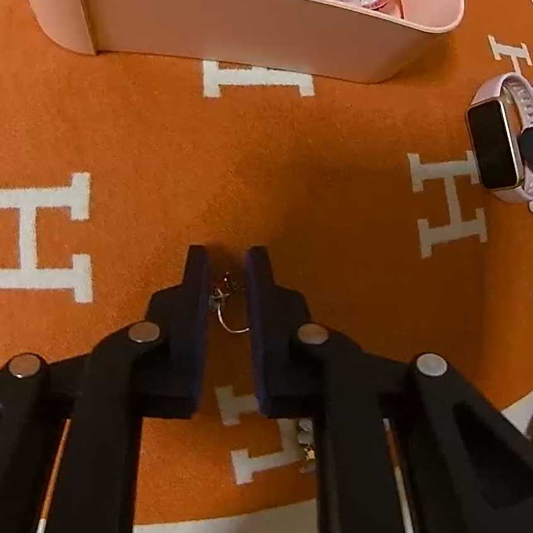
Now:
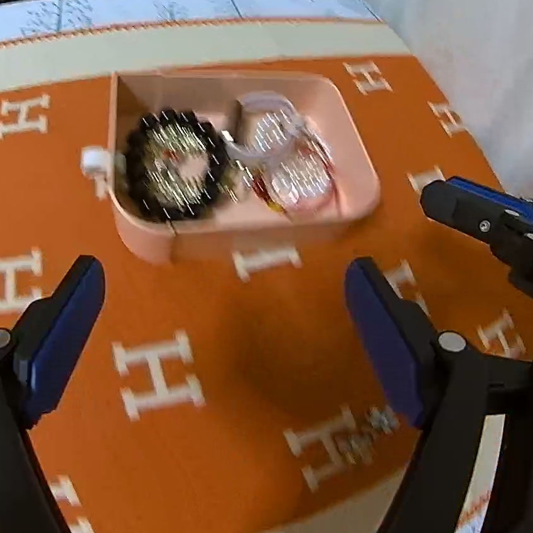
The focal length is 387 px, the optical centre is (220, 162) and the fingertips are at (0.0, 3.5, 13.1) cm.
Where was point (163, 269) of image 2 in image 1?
[83, 62]
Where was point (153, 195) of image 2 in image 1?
out of view
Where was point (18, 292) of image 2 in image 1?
out of view
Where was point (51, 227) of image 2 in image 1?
out of view
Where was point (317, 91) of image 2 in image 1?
out of view
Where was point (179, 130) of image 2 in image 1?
out of view
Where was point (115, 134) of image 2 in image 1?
out of view
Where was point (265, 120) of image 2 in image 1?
out of view
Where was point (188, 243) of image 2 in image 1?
out of view
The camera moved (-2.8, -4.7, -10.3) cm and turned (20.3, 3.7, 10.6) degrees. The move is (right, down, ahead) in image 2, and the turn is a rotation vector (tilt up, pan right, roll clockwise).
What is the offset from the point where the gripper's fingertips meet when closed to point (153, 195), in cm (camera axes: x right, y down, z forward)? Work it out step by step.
Match in image 1: out of view, so can't triangulate
Depth by eye ≈ 26.5 cm
Right of the camera = (x - centre x) × depth / focal length = (153 - 220) × 26.5 / 387 = -4.6 cm
Down from the camera = (y - centre y) × depth / focal length = (195 - 162) × 26.5 / 387 = 2.3 cm
Offset = (right, down, depth) - fingertips = (-4.6, 2.3, 26.5) - (0.0, 3.5, 13.1) = (-4.6, -1.2, 13.4) cm
Is that point where the fingertips would close? no
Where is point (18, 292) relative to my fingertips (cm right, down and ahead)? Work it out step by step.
Match in image 1: out of view, so can't triangulate
Depth by eye ≈ 21.7 cm
Right of the camera ≈ -13.1 cm
Down from the camera ≈ 8.4 cm
Offset = (right, down, depth) - fingertips = (-13.1, 8.4, 21.7) - (0.0, 3.5, 13.1) = (-13.1, 4.9, 8.6) cm
Is that point where the fingertips would close? no
